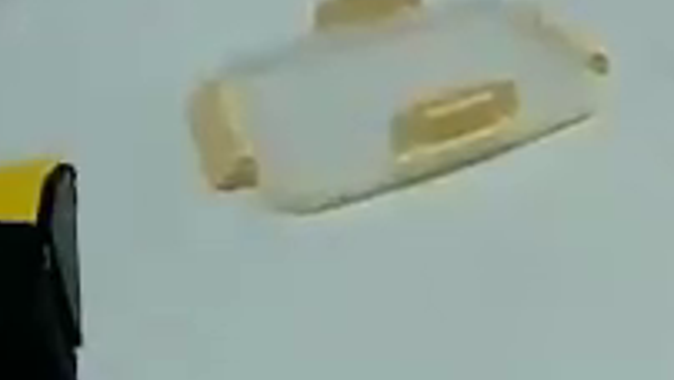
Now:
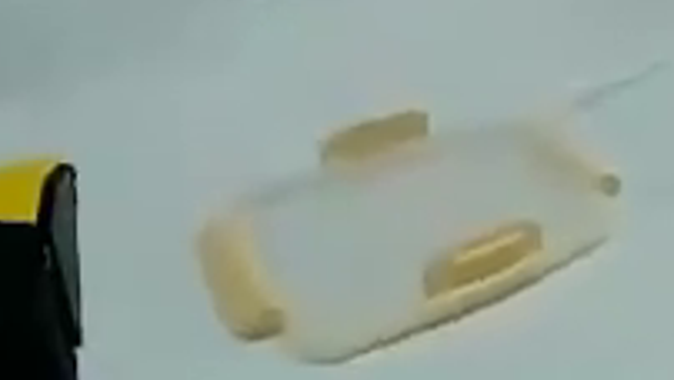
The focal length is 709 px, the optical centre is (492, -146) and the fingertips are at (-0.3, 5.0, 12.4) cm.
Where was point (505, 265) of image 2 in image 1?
[482, 123]
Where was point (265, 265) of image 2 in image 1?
[246, 121]
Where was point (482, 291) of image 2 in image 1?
[460, 150]
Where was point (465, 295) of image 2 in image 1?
[442, 152]
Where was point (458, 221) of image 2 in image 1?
[444, 87]
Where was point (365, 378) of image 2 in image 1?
[338, 232]
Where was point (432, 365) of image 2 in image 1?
[406, 222]
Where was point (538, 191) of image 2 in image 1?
[525, 62]
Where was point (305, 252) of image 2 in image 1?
[289, 111]
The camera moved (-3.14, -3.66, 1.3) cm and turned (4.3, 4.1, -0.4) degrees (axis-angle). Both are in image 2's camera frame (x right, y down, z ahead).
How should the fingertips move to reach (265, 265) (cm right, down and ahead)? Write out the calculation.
Match in image 1: (246, 121)
Lens distortion: too large to triangulate
Depth: about 26.8 cm
Right of the camera: about -10.2 cm
Down from the camera: about 18.5 cm
Offset = (right, down, depth) - fingertips = (-10.2, 18.5, 26.8) - (-0.3, 5.0, 12.4) = (-9.9, 13.5, 14.4) cm
Between the fingers? no
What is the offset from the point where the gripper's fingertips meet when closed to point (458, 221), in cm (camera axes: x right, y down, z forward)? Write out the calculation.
Match in image 1: (444, 87)
Lens distortion: too large to triangulate
Depth: about 31.3 cm
Right of the camera: about -1.6 cm
Down from the camera: about 17.9 cm
Offset = (right, down, depth) - fingertips = (-1.6, 17.9, 31.3) - (-0.3, 5.0, 12.4) = (-1.3, 12.9, 18.9) cm
Between the fingers? no
